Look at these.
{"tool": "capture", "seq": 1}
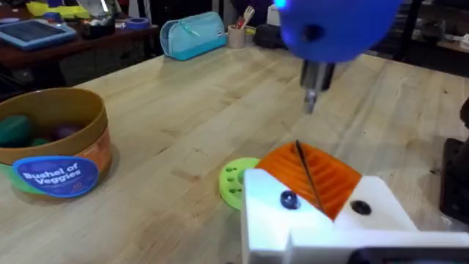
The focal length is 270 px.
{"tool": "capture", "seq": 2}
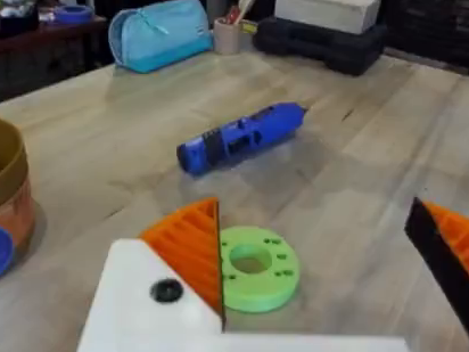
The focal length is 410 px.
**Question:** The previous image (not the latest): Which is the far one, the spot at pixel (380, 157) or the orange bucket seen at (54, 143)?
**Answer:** spot at pixel (380, 157)

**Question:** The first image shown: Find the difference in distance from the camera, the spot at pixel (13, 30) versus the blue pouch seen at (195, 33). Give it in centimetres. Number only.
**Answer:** 32

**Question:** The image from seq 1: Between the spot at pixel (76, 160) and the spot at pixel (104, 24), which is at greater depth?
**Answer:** spot at pixel (104, 24)

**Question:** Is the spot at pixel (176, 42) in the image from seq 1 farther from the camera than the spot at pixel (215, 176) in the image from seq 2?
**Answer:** yep

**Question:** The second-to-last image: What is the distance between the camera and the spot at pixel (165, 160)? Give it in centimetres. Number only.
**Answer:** 42

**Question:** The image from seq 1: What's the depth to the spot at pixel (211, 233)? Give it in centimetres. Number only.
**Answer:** 32

